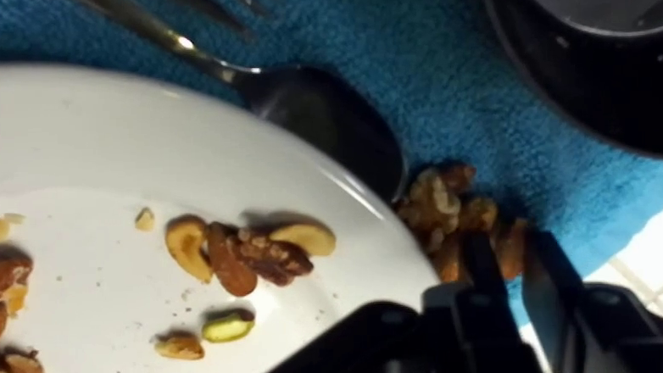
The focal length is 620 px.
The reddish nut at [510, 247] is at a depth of 18 cm.
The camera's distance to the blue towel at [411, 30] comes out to 16 cm.
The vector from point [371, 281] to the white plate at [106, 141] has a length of 8 cm.
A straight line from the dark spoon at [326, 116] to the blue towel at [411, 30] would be 3 cm long.
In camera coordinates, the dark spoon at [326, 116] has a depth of 17 cm.
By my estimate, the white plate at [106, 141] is 16 cm from the camera.
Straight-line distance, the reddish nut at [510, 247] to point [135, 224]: 11 cm.
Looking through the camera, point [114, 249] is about 18 cm away.
